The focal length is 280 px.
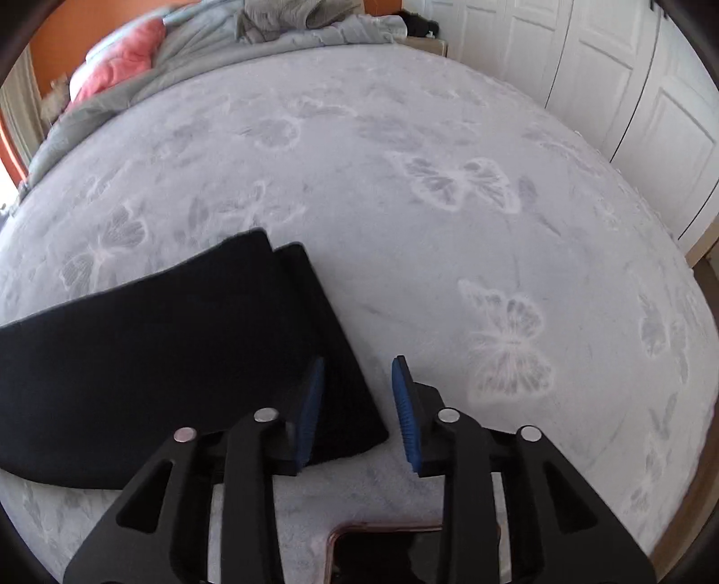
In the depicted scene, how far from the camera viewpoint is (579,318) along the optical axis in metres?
0.136

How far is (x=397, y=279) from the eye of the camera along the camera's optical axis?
0.152 meters

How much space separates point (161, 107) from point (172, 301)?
25.41 inches

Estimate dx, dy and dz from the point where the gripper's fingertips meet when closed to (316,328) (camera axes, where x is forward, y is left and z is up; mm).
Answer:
(1, 21, 19)

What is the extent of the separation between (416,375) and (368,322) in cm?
3.6

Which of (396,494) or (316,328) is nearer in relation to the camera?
(396,494)

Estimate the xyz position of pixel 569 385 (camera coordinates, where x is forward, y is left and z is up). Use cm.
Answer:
(11.4, -11.8, -5.3)

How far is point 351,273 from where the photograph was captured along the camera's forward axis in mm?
155

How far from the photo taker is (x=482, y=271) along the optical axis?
0.154 m

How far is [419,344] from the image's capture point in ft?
0.431

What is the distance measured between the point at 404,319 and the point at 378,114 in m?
0.264

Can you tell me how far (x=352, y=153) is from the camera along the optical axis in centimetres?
22.6

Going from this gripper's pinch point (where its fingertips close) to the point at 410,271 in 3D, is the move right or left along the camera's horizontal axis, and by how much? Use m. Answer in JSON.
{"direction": "right", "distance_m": 0.029}

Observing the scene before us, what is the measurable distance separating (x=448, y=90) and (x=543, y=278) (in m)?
0.395

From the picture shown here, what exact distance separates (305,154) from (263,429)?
0.229 m

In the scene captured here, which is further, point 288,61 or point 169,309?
point 288,61

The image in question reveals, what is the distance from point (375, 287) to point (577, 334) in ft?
0.431

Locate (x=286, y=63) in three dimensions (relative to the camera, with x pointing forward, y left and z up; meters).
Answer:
(0.520, 0.187, 0.593)

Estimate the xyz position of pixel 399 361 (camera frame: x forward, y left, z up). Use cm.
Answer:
(11.4, -1.7, -3.0)

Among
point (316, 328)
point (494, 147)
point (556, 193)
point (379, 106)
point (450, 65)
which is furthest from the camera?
point (450, 65)

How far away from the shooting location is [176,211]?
193mm

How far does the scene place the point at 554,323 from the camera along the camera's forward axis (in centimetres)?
13.4

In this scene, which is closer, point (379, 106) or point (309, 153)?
point (309, 153)

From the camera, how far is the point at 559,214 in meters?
0.188

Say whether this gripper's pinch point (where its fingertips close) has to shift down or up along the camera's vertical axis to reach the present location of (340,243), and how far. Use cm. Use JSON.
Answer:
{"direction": "up", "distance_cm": 6.5}

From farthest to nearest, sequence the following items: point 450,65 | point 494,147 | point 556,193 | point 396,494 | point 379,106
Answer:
point 450,65
point 379,106
point 494,147
point 556,193
point 396,494

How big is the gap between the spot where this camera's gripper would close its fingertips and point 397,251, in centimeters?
7.2
